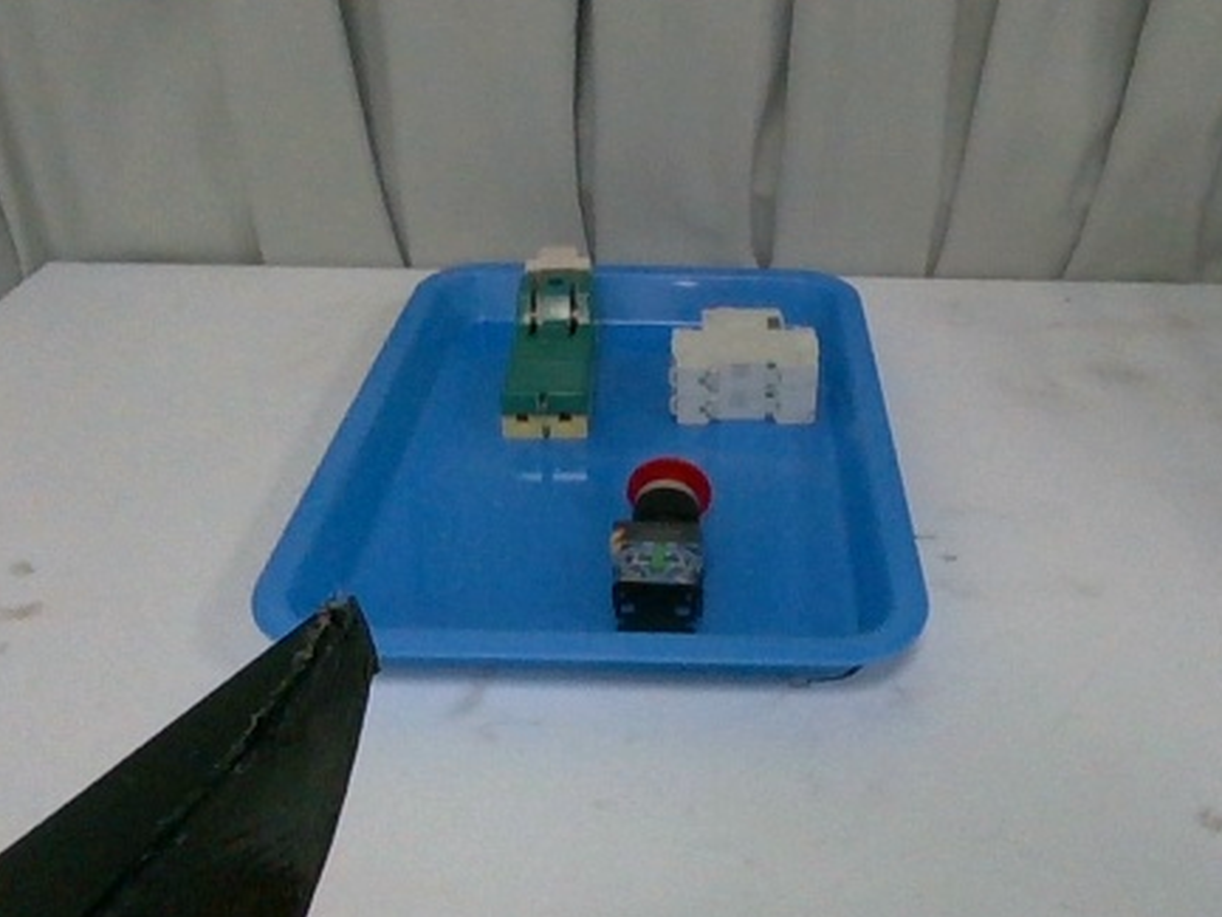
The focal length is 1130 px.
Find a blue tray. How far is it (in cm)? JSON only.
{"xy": [373, 537], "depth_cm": 51.0}
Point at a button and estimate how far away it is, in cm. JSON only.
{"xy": [658, 548], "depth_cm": 46.3}
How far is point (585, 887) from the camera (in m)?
0.36
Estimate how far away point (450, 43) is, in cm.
64.4
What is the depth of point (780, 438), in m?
0.59
